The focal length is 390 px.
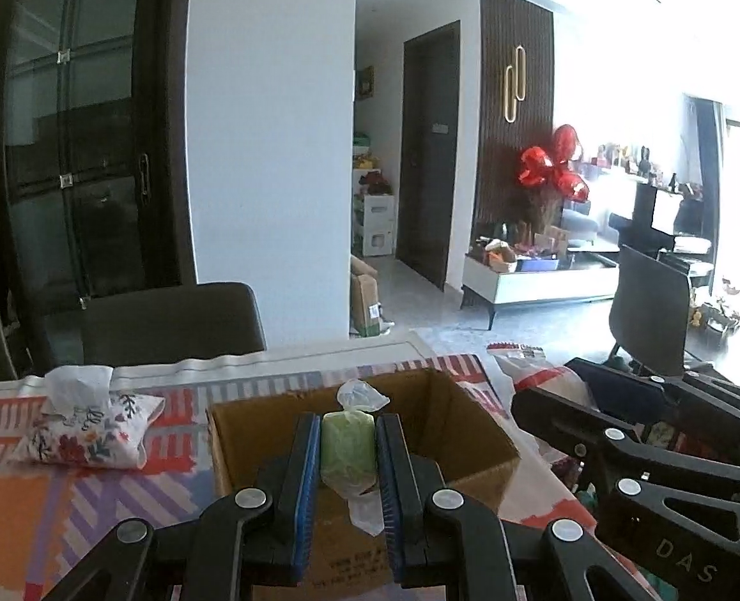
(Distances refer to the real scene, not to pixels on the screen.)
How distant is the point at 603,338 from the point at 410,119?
242.4cm

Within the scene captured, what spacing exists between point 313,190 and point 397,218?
2.434 meters

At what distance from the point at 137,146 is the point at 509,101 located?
216.6 centimetres

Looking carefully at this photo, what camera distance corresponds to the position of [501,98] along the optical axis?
224.5 centimetres

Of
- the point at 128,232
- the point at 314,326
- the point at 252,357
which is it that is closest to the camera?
the point at 252,357

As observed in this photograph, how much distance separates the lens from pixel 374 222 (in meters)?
3.700

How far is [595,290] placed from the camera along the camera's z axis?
2733mm

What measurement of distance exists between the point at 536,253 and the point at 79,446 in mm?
2586

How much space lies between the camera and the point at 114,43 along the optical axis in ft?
3.186

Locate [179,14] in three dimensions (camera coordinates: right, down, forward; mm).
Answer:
(-615, -984, 947)

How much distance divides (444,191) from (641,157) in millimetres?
2007

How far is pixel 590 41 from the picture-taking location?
7.499 ft

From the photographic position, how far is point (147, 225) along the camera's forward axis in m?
1.281

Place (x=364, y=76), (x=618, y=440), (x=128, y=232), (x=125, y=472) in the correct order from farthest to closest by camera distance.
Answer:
(x=364, y=76) > (x=128, y=232) > (x=125, y=472) > (x=618, y=440)

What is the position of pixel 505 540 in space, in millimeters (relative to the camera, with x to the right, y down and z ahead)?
(26, 44, 60)

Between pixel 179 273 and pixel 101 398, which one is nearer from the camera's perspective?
pixel 101 398

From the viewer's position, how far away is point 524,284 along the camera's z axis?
2.380 metres

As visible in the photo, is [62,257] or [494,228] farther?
[494,228]

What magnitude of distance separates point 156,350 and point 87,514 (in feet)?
1.252

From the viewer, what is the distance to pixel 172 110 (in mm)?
1078

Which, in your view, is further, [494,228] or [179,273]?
[494,228]

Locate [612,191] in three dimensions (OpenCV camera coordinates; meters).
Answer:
(2.163, -0.993, 2.929)

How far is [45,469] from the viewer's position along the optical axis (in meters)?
0.361
